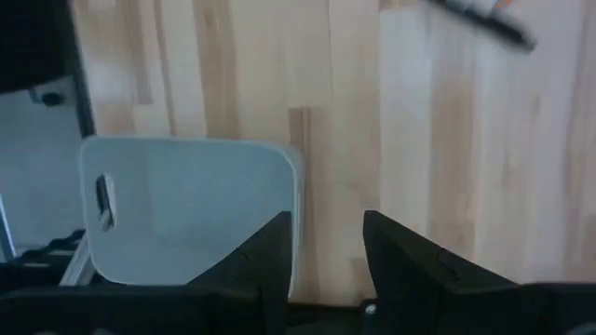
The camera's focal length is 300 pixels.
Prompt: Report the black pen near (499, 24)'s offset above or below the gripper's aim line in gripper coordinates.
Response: Up by 7.9 centimetres

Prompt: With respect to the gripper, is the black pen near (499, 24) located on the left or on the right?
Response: Right

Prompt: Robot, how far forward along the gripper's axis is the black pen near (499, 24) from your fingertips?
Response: 16.9 centimetres

